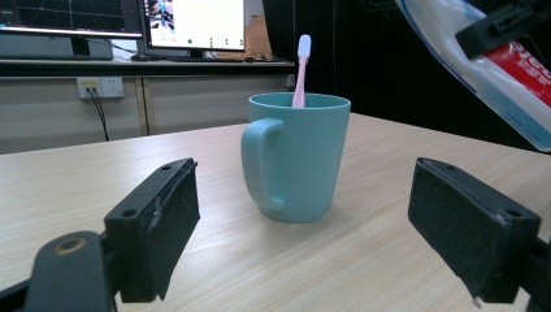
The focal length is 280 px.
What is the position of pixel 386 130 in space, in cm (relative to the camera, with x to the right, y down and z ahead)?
(21.9, -5.1, 55.8)

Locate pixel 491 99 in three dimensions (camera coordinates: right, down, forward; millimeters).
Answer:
(162, -43, 210)

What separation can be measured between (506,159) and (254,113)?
0.413 metres

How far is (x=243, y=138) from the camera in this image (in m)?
0.190

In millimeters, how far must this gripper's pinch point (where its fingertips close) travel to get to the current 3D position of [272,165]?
108

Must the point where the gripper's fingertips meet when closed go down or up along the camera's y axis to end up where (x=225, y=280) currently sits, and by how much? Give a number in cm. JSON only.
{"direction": "down", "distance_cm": 7.2}

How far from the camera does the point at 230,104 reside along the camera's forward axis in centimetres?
165.7

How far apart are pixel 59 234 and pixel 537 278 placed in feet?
0.913

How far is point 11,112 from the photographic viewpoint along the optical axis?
107.5cm

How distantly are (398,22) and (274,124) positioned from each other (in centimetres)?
129.7

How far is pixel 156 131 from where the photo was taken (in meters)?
1.454

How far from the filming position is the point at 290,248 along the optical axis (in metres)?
0.211

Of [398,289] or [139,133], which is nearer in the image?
[398,289]

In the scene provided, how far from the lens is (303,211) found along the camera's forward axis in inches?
9.31

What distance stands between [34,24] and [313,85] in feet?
4.445

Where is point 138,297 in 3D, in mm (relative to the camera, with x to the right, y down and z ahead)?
(-33, 34, 67)

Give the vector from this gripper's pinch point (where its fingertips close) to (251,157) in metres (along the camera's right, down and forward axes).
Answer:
(-0.026, -0.006, 0.075)

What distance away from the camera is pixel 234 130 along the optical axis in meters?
0.533

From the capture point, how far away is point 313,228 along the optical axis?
237mm

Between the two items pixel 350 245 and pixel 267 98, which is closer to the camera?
pixel 350 245

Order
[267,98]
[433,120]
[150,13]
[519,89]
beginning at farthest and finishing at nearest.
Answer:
[150,13], [433,120], [267,98], [519,89]

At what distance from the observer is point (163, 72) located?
111.9 cm

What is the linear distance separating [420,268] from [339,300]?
0.068 m

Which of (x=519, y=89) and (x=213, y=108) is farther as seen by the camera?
(x=213, y=108)

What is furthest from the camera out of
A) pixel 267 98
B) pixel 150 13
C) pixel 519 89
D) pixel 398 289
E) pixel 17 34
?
pixel 150 13

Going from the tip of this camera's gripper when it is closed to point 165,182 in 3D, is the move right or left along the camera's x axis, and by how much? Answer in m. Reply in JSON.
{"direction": "left", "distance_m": 0.040}
